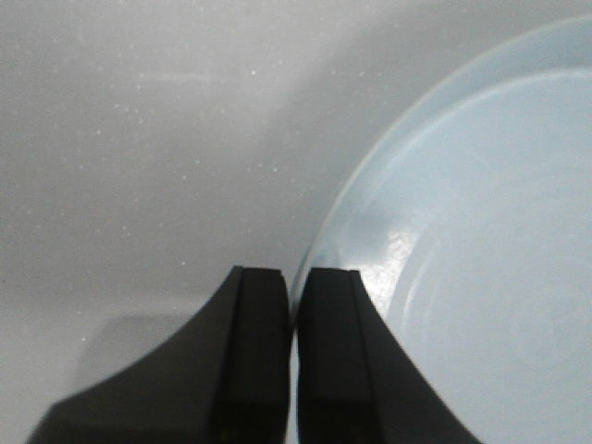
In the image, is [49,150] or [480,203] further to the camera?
[480,203]

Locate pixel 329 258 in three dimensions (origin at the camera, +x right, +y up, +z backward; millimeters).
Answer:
(11, -19, -149)

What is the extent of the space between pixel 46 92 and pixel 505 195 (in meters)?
0.142

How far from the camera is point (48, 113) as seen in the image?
0.414ft

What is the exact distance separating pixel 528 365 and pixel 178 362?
5.24 inches

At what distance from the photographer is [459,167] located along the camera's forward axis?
0.486 feet

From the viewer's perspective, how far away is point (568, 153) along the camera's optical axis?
0.491ft

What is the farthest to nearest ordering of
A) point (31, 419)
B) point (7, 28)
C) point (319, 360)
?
point (31, 419) > point (7, 28) > point (319, 360)

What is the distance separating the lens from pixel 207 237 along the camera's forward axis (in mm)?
142

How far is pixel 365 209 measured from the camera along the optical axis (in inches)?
5.80

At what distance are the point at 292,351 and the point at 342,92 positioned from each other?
0.078 m

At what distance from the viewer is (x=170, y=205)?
0.138 m

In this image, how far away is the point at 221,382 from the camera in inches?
2.77

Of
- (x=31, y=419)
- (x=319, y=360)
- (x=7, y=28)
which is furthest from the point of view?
(x=31, y=419)

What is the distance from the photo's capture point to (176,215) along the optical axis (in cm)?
13.8

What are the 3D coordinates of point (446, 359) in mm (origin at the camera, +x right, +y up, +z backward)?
(51, -54, -156)

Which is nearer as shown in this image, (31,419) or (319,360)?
(319,360)

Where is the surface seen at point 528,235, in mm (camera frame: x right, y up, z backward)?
(77, -11, -152)

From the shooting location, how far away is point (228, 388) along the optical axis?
2.86 inches

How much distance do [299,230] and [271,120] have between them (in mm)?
37

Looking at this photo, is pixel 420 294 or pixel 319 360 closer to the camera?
pixel 319 360

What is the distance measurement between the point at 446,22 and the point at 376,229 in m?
0.067

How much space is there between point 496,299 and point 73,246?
136 millimetres
